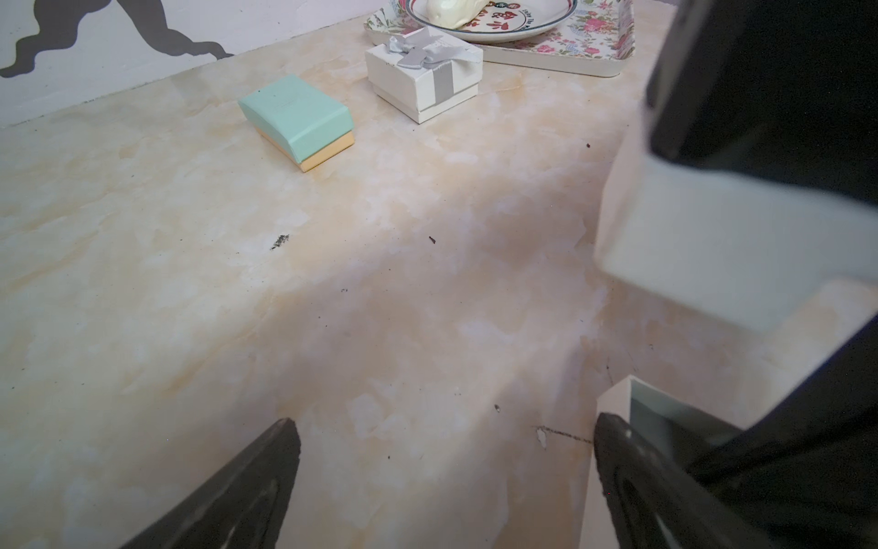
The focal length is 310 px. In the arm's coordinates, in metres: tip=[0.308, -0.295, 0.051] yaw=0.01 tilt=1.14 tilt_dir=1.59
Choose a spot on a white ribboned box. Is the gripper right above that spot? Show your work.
White ribboned box: at (425, 90)
Going straight down, the gripper lands at: (444, 458)
Error right in the image ≈ -0.015 m
Error up in the image ≈ 0.239 m
Image right, in the arm's axes = (cos(yaw), sin(yaw)) = (cos(0.01), sin(0.01)) = (1.000, 0.010)
Image up, in the arm's axes = (-sin(yaw), cos(yaw)) = (-0.010, 1.000)
Move = error right × image right + error up × image up = -0.015 × (1.000, 0.010) + 0.239 × (-0.010, 1.000) = (-0.017, 0.239) m
New position = tip + move = (0.308, -0.295) + (-0.017, 0.239) = (0.291, -0.056) m
Length of the move = √((-0.017)² + 0.239²) = 0.240 m
Lined up (within 0.02 m)? 0.240 ≥ 0.02, so no
